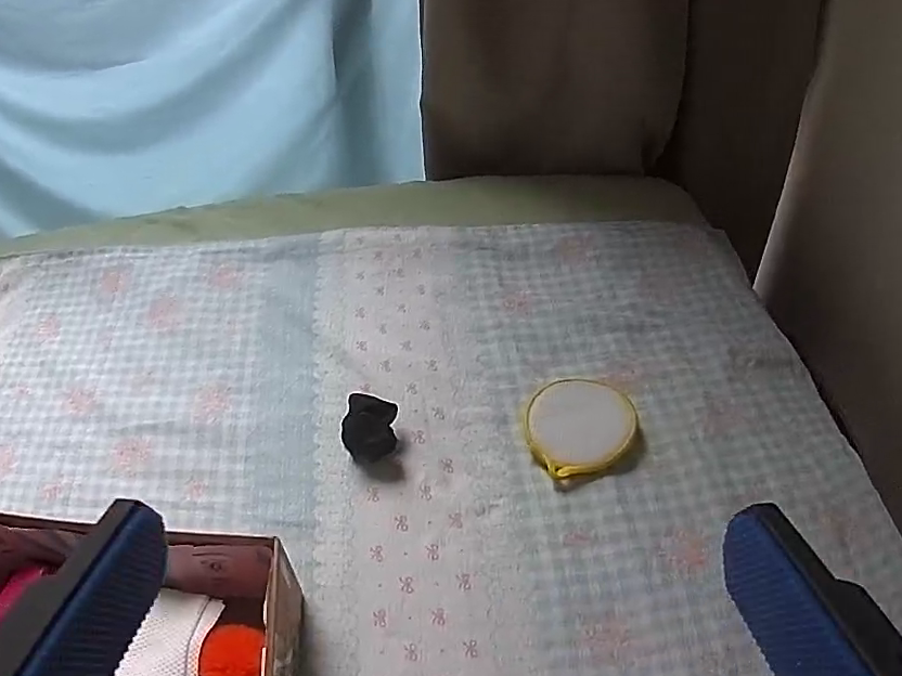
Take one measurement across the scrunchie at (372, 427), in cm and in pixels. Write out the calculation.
True span: about 6.9 cm
Edge pixels: (370, 393), (370, 465)
Span in pixels = 465 - 393 = 72 px
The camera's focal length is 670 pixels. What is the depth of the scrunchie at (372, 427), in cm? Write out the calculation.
Distance from the camera = focal length * true span / span in pixels = 670 * 6.9 / 72 = 64.2 cm
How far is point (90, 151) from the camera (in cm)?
110.1
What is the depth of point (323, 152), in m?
1.184
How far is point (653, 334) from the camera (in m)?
0.731
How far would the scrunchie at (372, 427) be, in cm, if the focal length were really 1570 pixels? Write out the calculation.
Distance from the camera = focal length * true span / span in pixels = 1570 * 6.9 / 72 = 150.5 cm
